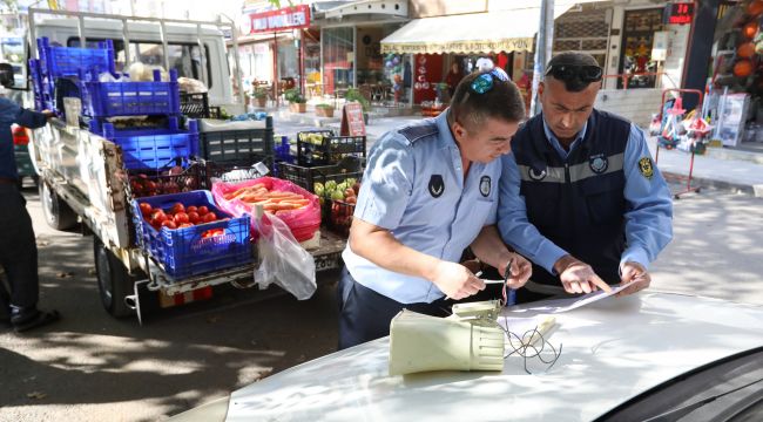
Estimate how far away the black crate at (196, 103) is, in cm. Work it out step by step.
Opposite edges: (180, 104), (209, 104)
Physical size ≈ 31.2 cm
Size in the image = 209 - 180 = 29 px
Focal length ≈ 560 px
Distance = focal length * physical size / size in the image = 560 * 31.2 / 29 = 602.5 cm
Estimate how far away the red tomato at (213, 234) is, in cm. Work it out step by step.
Opposite edges: (201, 235), (225, 231)
Physical size ≈ 14.6 cm
Size in the image = sqrt((225 - 201)^2 + (235 - 231)^2) = 24 px
Distance = focal length * physical size / size in the image = 560 * 14.6 / 24 = 340.7 cm
